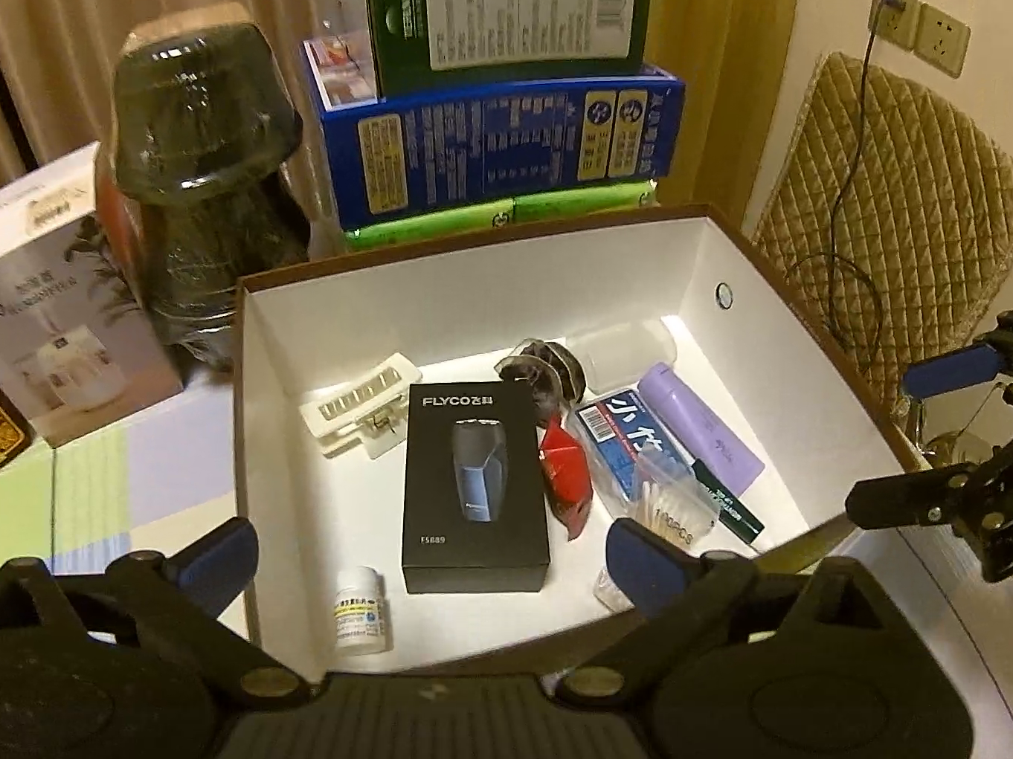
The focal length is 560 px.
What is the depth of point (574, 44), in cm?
31.7
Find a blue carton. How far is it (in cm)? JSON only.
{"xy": [421, 152], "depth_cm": 34.9}
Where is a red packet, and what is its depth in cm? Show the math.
Location: (565, 467)
Opposite edges: (556, 416), (578, 535)
Size in the image = sqrt((578 - 556)**2 + (535 - 416)**2) = 121 px
True size ~ 7.4 cm
Distance from the camera = focal length * true size / size in the image = 560 * 7.4 / 121 = 34.2 cm
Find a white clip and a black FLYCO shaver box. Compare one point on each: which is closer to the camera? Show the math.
White clip: at (367, 410), depth ~ 35.8 cm
Black FLYCO shaver box: at (474, 511), depth ~ 29.5 cm
Compare the depths: 29.5 < 35.8
Closer to the camera: black FLYCO shaver box
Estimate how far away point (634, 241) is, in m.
0.37
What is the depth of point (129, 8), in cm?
83.6
